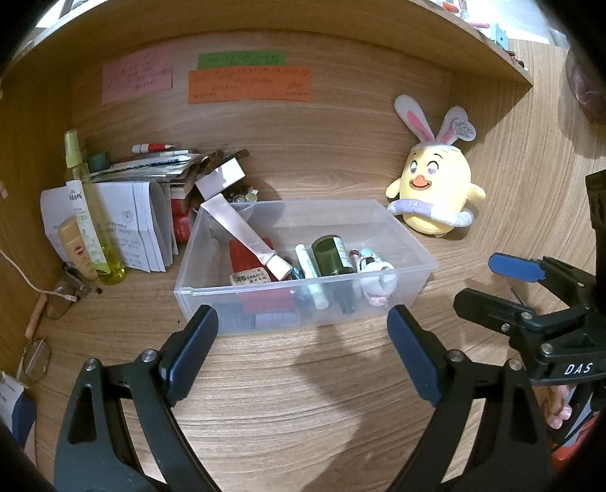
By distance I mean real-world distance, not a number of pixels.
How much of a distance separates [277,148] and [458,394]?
0.409m

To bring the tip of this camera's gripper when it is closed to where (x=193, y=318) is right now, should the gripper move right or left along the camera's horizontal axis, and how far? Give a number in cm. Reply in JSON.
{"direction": "left", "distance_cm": 5.0}

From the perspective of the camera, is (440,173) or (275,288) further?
(440,173)

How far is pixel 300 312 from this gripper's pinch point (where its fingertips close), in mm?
87

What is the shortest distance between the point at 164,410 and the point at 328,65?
1.483 ft

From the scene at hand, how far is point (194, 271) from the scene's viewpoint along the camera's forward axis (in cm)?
20.6

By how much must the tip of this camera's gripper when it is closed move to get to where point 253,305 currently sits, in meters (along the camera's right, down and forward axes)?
(-0.042, 0.017, 0.060)

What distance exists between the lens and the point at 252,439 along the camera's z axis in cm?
13.4

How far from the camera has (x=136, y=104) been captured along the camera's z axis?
26.6cm

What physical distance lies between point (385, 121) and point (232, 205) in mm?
331

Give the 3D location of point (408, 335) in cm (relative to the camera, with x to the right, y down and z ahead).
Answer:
(4.5, 3.8, 8.6)

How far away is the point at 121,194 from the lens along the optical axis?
8.34 inches

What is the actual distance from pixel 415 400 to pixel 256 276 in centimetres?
20.6

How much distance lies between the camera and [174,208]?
29.1cm

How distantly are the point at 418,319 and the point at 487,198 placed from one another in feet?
0.961

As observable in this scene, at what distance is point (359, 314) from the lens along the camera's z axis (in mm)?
239

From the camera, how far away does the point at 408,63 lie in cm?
31.7

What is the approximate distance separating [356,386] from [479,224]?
391 millimetres

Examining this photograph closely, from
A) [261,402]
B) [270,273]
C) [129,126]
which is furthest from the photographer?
[129,126]

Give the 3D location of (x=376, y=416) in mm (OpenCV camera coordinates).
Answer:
(64, 149, 155)

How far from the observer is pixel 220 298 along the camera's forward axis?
0.575 ft

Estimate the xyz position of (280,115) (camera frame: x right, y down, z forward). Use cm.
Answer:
(-3.8, -21.9, 35.1)

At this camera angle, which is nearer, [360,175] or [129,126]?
[129,126]

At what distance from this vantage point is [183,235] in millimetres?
319

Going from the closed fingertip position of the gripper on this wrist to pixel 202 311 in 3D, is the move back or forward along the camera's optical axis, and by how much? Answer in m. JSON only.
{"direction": "back", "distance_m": 0.030}

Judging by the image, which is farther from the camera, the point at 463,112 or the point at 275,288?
the point at 463,112

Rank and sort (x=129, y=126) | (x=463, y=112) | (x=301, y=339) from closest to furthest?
1. (x=301, y=339)
2. (x=129, y=126)
3. (x=463, y=112)
